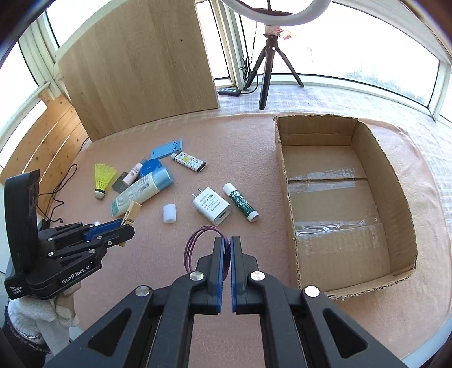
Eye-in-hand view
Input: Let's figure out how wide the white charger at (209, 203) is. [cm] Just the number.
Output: 3.5
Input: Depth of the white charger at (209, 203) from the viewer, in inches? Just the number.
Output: 9.7
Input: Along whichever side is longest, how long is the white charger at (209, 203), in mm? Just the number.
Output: 51
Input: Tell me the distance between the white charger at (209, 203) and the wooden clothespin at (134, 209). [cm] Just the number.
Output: 10.5
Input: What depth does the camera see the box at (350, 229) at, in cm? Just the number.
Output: 19.7
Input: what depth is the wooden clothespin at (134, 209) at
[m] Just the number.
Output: 0.206
